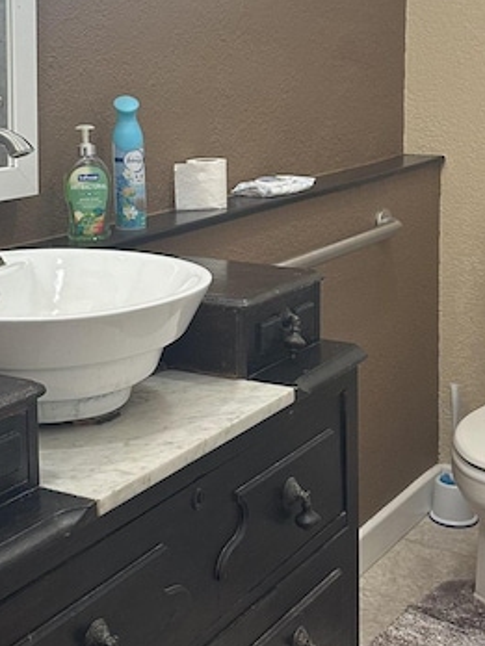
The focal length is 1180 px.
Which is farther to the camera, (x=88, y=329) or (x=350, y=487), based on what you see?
(x=350, y=487)

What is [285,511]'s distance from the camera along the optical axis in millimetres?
1658

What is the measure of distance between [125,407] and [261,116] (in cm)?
114

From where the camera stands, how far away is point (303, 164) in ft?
8.74

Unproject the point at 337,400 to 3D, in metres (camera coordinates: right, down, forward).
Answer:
(0.14, 0.11, 1.78)

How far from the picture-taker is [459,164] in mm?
3141

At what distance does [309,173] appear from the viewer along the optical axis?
270 centimetres

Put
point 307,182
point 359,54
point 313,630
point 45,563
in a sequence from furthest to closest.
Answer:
point 359,54
point 307,182
point 313,630
point 45,563

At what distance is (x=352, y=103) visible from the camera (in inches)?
113

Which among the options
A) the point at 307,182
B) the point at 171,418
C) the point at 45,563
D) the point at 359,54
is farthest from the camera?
the point at 359,54

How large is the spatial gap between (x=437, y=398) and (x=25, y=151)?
2.00m

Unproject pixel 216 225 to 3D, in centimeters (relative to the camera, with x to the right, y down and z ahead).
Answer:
(-5, -18, 219)

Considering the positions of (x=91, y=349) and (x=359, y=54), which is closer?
(x=91, y=349)

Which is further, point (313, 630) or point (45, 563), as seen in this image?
point (313, 630)

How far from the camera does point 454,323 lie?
3.25 m

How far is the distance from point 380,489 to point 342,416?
49.6 inches

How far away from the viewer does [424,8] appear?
309cm

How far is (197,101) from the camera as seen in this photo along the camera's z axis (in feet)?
7.50

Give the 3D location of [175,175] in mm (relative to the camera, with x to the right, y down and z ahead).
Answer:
(-126, -279, 2204)

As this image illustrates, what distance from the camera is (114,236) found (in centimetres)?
194

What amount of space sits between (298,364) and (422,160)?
1.50 meters

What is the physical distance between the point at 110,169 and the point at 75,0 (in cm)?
30

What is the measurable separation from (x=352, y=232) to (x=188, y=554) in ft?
4.63
